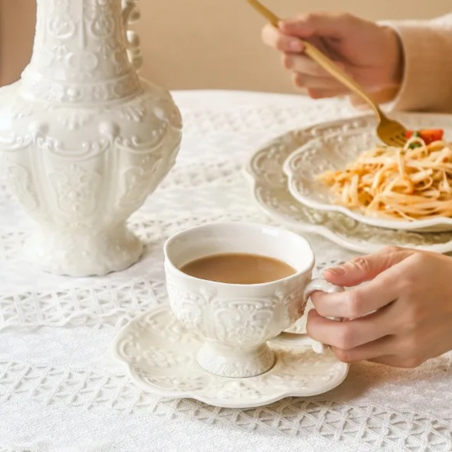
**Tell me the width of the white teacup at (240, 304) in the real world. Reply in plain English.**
Just about 9.0cm.

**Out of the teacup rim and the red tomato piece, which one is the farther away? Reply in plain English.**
That would be the red tomato piece.

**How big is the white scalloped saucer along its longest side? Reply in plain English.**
around 13.5cm

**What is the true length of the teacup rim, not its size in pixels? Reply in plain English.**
Probably 9.0cm.

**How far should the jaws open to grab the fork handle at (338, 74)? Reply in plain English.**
That'd be about 0.8cm.

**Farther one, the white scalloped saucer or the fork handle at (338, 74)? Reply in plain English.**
The fork handle, I'd say.

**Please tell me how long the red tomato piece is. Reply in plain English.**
Roughly 3.0cm at its longest.

